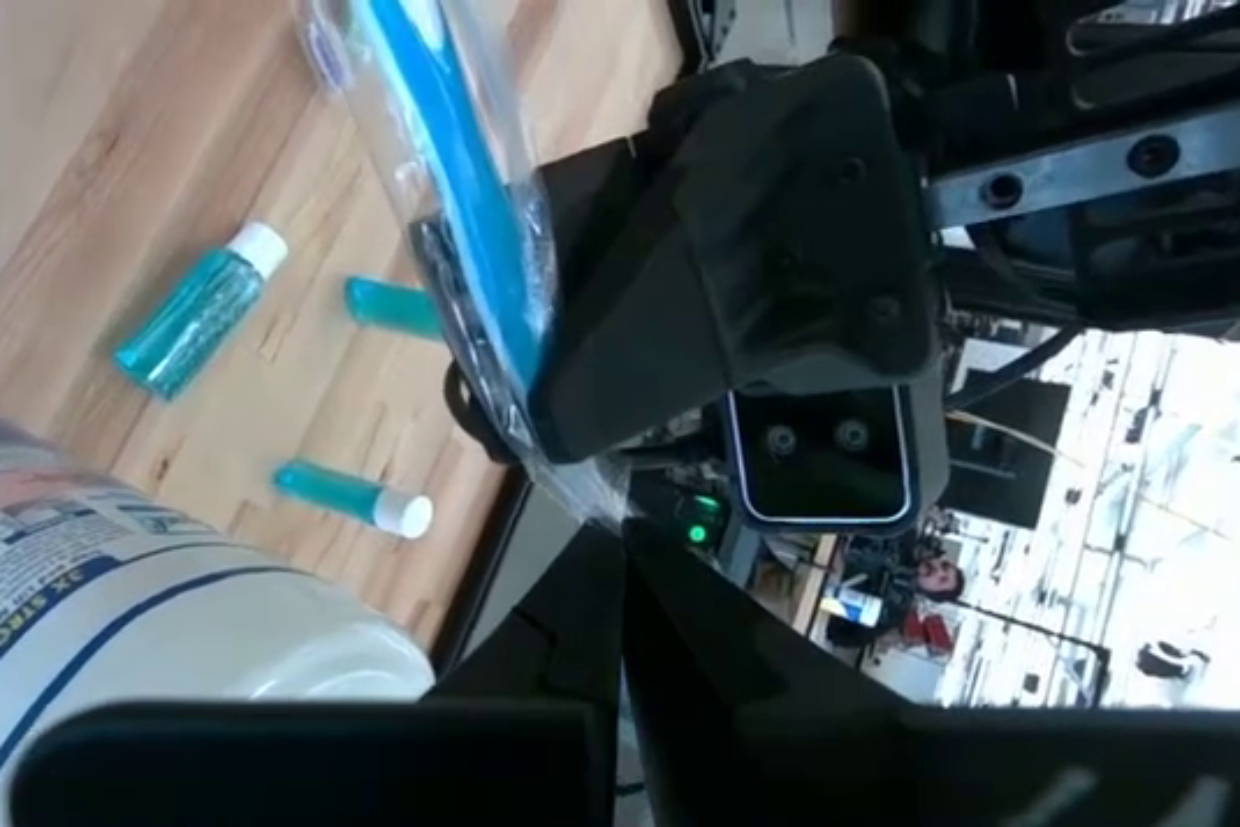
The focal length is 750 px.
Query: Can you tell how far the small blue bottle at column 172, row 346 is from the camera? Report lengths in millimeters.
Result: approx. 323 millimeters
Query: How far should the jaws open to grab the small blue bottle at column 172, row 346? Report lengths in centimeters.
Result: approx. 2.8 centimeters
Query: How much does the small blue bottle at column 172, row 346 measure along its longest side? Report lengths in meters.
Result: approx. 0.091 meters
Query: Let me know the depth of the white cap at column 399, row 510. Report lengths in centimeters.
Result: approx. 37.9 centimeters
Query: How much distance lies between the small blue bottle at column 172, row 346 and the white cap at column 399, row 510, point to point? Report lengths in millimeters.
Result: approx. 129 millimeters
